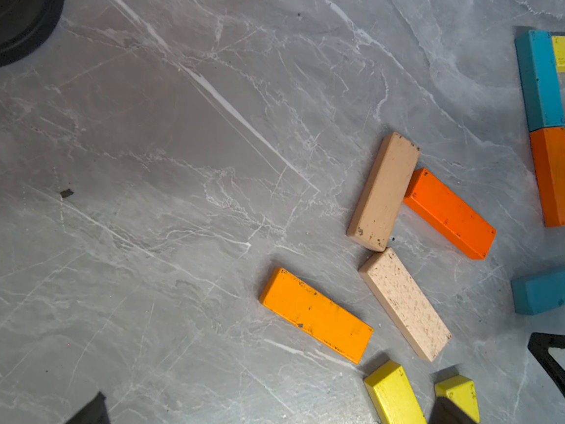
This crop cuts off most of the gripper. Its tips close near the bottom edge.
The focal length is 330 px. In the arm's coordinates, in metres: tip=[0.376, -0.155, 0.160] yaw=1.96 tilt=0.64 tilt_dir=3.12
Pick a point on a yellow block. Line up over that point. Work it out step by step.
Yellow block: pixel (388, 383)
Where the gripper would land: (215, 331)
Offset right in the picture ≈ 0.127 m
Offset up in the picture ≈ -0.041 m
Picture right, in the arm's axes = (cos(yaw), sin(yaw)) = (cos(1.96), sin(1.96)) = (-0.379, 0.925)
Picture up, in the arm's axes = (-sin(yaw), cos(yaw)) = (-0.925, -0.379)
Move = offset right * picture right + offset up * picture up = 0.127 * (-0.379, 0.925) + (-0.041) * (-0.925, -0.379) = (-0.010, 0.133) m
New position = tip + move = (0.376, -0.155) + (-0.010, 0.133) = (0.366, -0.022) m
Length of the move = sqrt((-0.010)^2 + 0.133^2) = 0.133 m
Lined up to begin with (within 0.02 m)? 0.133 >= 0.02, so no
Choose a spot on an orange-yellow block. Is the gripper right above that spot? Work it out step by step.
Orange-yellow block: pixel (287, 297)
Where the gripper would land: (215, 331)
Offset right in the picture ≈ 0.048 m
Offset up in the picture ≈ 0.021 m
Picture right, in the arm's axes = (cos(yaw), sin(yaw)) = (cos(1.96), sin(1.96)) = (-0.379, 0.925)
Picture up, in the arm's axes = (-sin(yaw), cos(yaw)) = (-0.925, -0.379)
Move = offset right * picture right + offset up * picture up = 0.048 * (-0.379, 0.925) + 0.021 * (-0.925, -0.379) = (-0.038, 0.036) m
New position = tip + move = (0.376, -0.155) + (-0.038, 0.036) = (0.338, -0.119) m
Length of the move = sqrt((-0.038)^2 + 0.036^2) = 0.052 m
Lined up (within 0.02 m)? 0.052 >= 0.02, so no
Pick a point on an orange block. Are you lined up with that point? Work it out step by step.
Orange block: pixel (430, 200)
Where the gripper would land: (215, 331)
Offset right in the picture ≈ 0.173 m
Offset up in the picture ≈ 0.091 m
Picture right, in the arm's axes = (cos(yaw), sin(yaw)) = (cos(1.96), sin(1.96)) = (-0.379, 0.925)
Picture up, in the arm's axes = (-sin(yaw), cos(yaw)) = (-0.925, -0.379)
Move = offset right * picture right + offset up * picture up = 0.173 * (-0.379, 0.925) + 0.091 * (-0.925, -0.379) = (-0.150, 0.126) m
New position = tip + move = (0.376, -0.155) + (-0.150, 0.126) = (0.226, -0.029) m
Length of the move = sqrt((-0.150)^2 + 0.126^2) = 0.196 m
Lined up (within 0.02 m)? 0.196 >= 0.02, so no
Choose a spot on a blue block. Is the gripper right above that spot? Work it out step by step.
Blue block: pixel (564, 285)
Where the gripper would land: (215, 331)
Offset right in the picture ≈ 0.319 m
Offset up in the picture ≈ 0.024 m
Picture right, in the arm's axes = (cos(yaw), sin(yaw)) = (cos(1.96), sin(1.96)) = (-0.379, 0.925)
Picture up, in the arm's axes = (-sin(yaw), cos(yaw)) = (-0.925, -0.379)
Move = offset right * picture right + offset up * picture up = 0.319 * (-0.379, 0.925) + 0.024 * (-0.925, -0.379) = (-0.143, 0.286) m
New position = tip + move = (0.376, -0.155) + (-0.143, 0.286) = (0.233, 0.131) m
Length of the move = sqrt((-0.143)^2 + 0.286^2) = 0.320 m
Lined up (within 0.02 m)? 0.320 >= 0.02, so no
